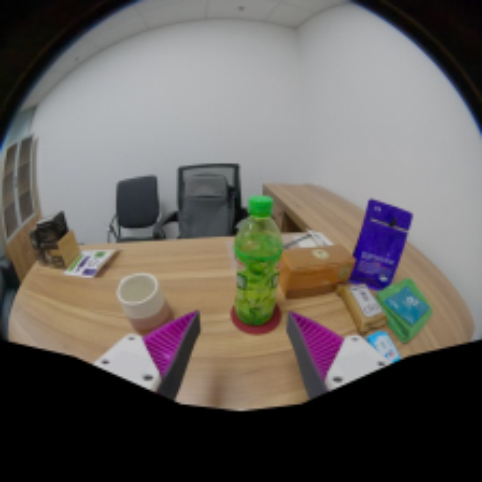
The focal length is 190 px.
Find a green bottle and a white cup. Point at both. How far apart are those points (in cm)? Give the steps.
Green bottle: at (259, 244), depth ≈ 21.8 cm
White cup: at (143, 302), depth ≈ 22.9 cm
Gap in the image plane ≈ 18.0 cm
Depth gap = 22.9 − 21.8 = 1.1 cm
Straight-line distance = √(gap in the image plane² + depth gap²) = √(18.0² + 1.1²) = 18.0 cm
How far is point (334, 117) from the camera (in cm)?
95.3
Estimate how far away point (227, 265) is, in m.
0.442
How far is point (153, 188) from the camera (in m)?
1.214
